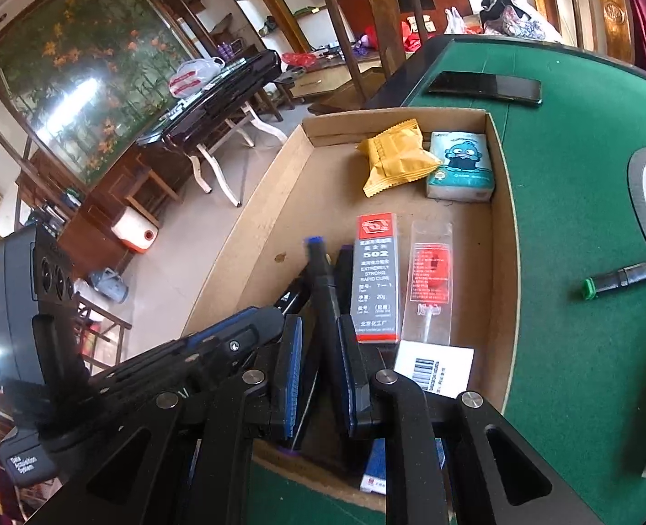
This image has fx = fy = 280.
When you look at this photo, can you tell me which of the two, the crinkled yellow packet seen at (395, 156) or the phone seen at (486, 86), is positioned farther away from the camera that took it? The phone.
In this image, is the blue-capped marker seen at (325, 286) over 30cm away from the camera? No.
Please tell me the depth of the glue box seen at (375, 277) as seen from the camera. 15.9cm.
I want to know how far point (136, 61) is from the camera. 179.3cm.
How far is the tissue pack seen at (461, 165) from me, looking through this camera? 19.3cm.
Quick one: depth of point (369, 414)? 6.8cm.
